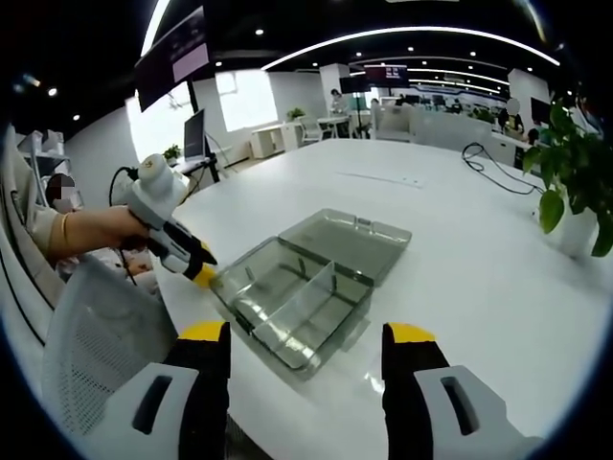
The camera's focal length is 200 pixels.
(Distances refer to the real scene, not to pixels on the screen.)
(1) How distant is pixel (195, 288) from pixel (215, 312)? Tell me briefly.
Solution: Just about 2.9 in.
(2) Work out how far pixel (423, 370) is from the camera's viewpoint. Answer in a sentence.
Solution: I'd say 3.1 in.
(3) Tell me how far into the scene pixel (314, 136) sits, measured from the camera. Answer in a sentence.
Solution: Pixel (314, 136) sits about 132.3 in away.
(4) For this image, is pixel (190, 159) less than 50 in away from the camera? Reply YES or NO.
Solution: YES
